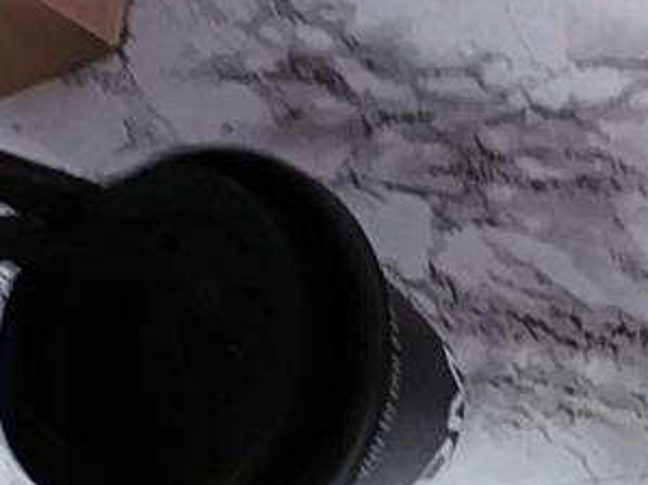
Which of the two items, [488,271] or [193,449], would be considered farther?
[488,271]

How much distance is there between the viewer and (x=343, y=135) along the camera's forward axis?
0.28 metres

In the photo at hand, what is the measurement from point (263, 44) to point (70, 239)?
0.18 meters

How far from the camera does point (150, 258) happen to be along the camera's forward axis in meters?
0.14

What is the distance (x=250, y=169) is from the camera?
5.62 inches

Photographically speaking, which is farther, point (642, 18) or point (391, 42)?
point (391, 42)

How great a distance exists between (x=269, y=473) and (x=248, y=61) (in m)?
0.23

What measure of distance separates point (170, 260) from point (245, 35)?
203 millimetres

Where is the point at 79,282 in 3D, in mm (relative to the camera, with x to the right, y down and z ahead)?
(-49, 9, 145)

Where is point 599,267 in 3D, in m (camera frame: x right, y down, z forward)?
(0.084, 0.009, 0.220)

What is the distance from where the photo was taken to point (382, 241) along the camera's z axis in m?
0.26

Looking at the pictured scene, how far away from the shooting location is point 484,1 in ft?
0.88

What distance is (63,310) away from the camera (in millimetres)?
145

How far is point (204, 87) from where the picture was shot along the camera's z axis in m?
0.32

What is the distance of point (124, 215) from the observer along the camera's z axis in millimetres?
144

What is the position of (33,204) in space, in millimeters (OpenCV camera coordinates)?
(-60, -7, 147)

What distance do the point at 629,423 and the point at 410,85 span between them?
0.468 feet

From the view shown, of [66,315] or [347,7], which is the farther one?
[347,7]

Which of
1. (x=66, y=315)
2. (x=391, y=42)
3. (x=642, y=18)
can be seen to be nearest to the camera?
(x=66, y=315)

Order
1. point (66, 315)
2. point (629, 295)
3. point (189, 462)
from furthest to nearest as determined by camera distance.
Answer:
point (629, 295) > point (66, 315) > point (189, 462)

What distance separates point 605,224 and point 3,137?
1.019 feet

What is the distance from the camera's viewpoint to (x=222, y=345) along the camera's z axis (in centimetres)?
12.7

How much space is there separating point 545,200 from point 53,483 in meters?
0.17
